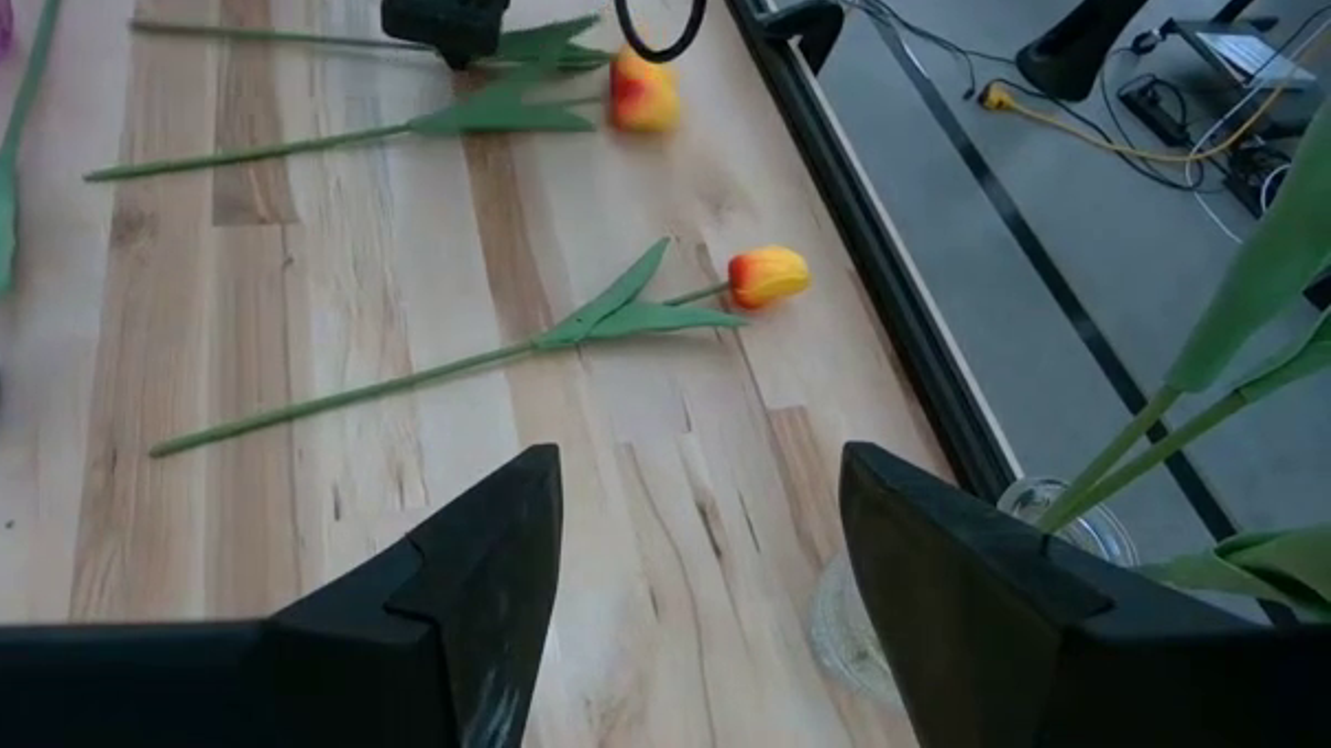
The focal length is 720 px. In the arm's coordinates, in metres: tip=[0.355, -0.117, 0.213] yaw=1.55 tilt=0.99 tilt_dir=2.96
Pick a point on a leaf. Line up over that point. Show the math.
Leaf: pixel (570, 331)
Going straight down, the gripper lands at: (535, 710)
Offset right in the image: about 0.001 m
Offset up in the image: about 0.173 m
Image right, in the arm's axes = (cos(yaw), sin(yaw)) = (cos(1.55), sin(1.55)) = (0.021, 1.000)
Image up, in the arm's axes = (-sin(yaw), cos(yaw)) = (-1.000, 0.021)
Move = offset right * image right + offset up * image up = 0.001 * (0.021, 1.000) + 0.173 * (-1.000, 0.021) = (-0.173, 0.005) m
New position = tip + move = (0.355, -0.117) + (-0.173, 0.005) = (0.182, -0.112) m
Distance to move = sqrt((-0.173)^2 + 0.005^2) = 0.173 m
Lined up before moving (within 0.02 m)? 0.173 >= 0.02, so no
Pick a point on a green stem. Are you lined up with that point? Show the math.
Green stem: pixel (1070, 507)
Going straight down, the gripper lands at: (535, 710)
Offset right in the image: about 0.143 m
Offset up in the image: about 0.041 m
Image right, in the arm's axes = (cos(yaw), sin(yaw)) = (cos(1.55), sin(1.55)) = (0.021, 1.000)
Image up, in the arm's axes = (-sin(yaw), cos(yaw)) = (-1.000, 0.021)
Move = offset right * image right + offset up * image up = 0.143 * (0.021, 1.000) + 0.041 * (-1.000, 0.021) = (-0.038, 0.144) m
New position = tip + move = (0.355, -0.117) + (-0.038, 0.144) = (0.317, 0.027) m
Distance to move = sqrt((-0.038)^2 + 0.144^2) = 0.149 m
Lined up (within 0.02 m)? 0.149 >= 0.02, so no
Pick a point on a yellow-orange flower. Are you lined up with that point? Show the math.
Yellow-orange flower: pixel (771, 276)
Going straight down, the gripper lands at: (535, 710)
Offset right in the image: about 0.106 m
Offset up in the image: about 0.214 m
Image right, in the arm's axes = (cos(yaw), sin(yaw)) = (cos(1.55), sin(1.55)) = (0.021, 1.000)
Image up, in the arm's axes = (-sin(yaw), cos(yaw)) = (-1.000, 0.021)
Move = offset right * image right + offset up * image up = 0.106 * (0.021, 1.000) + 0.214 * (-1.000, 0.021) = (-0.212, 0.110) m
New position = tip + move = (0.355, -0.117) + (-0.212, 0.110) = (0.143, -0.007) m
Distance to move = sqrt((-0.212)^2 + 0.110^2) = 0.239 m
Lined up (within 0.02 m)? 0.239 >= 0.02, so no
